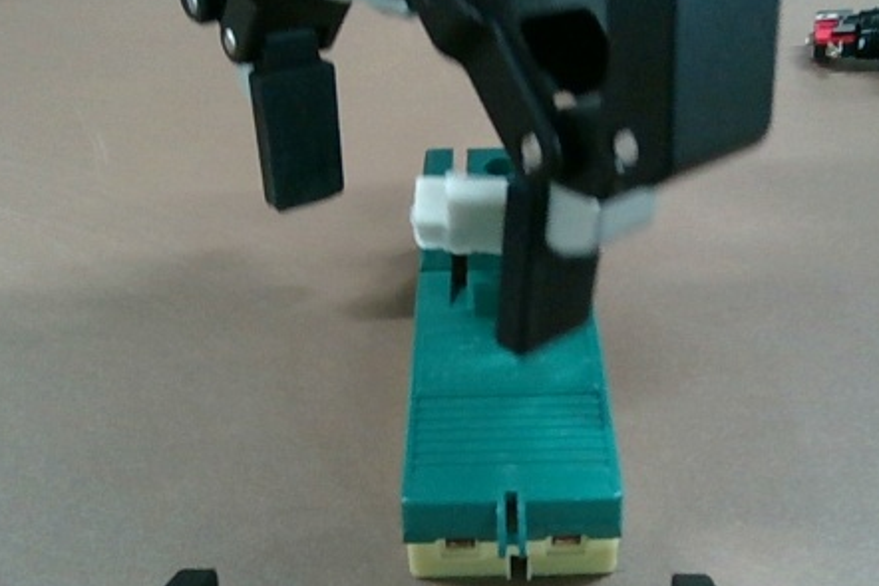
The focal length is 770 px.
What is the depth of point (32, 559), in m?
0.168
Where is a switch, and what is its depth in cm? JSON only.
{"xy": [508, 418], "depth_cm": 15.8}
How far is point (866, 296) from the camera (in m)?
0.231
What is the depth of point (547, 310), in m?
0.147
